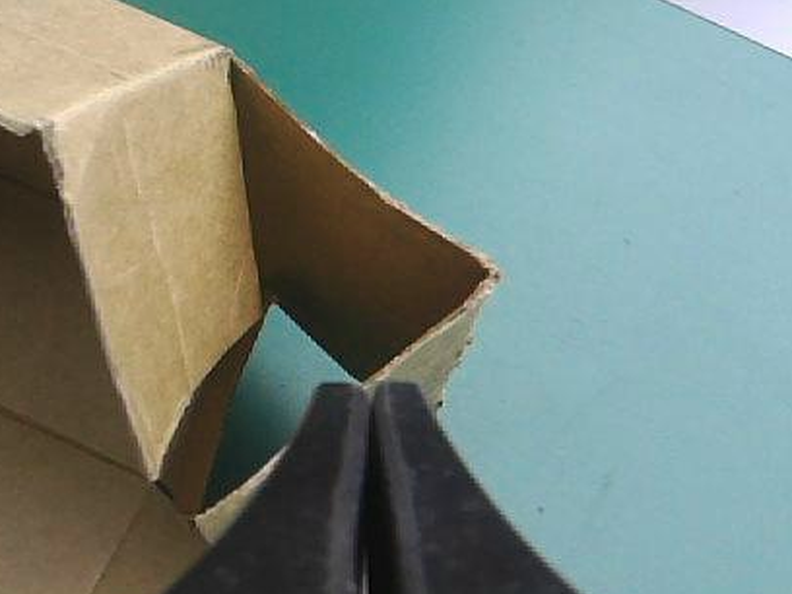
Q: How far must I translate sideways so my jaws align with the box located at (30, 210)?
(A) 6.2 inches right (B) 6.2 inches left
A: B
Q: In gripper-forward terms, how far away is the box from the tips?
(A) 8.7 inches (B) 12.7 inches
A: B
